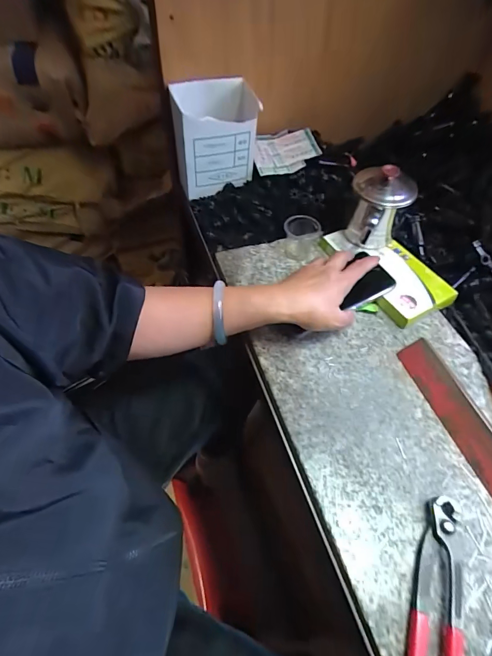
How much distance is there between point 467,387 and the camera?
417mm

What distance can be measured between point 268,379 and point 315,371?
0.06 metres

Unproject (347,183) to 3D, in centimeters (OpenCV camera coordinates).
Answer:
(17.8, -25.4, 62.0)

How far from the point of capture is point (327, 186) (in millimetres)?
609

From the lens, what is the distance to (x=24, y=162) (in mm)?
932

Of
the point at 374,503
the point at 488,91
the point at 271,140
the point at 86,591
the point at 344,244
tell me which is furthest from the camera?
the point at 488,91

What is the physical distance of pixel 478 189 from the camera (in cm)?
60.5

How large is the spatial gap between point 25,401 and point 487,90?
0.98 meters

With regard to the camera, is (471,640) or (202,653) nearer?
(471,640)

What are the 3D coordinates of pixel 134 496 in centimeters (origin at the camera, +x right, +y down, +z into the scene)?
(-12.6, 19.0, 39.9)

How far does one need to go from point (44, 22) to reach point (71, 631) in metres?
1.21

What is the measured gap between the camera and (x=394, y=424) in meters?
0.38

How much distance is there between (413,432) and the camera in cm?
37.7

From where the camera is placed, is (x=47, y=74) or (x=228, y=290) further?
(x=47, y=74)

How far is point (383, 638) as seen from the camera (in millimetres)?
277

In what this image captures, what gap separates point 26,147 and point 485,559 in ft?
3.85

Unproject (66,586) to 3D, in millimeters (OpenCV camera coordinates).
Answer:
(-120, 173, 237)

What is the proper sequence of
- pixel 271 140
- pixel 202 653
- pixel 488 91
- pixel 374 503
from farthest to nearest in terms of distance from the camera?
pixel 488 91 > pixel 271 140 > pixel 202 653 > pixel 374 503

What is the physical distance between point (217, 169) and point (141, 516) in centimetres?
50.6

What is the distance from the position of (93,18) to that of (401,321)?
95.4cm

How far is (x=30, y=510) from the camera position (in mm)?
219

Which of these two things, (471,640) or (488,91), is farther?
(488,91)

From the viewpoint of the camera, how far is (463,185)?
0.63 metres
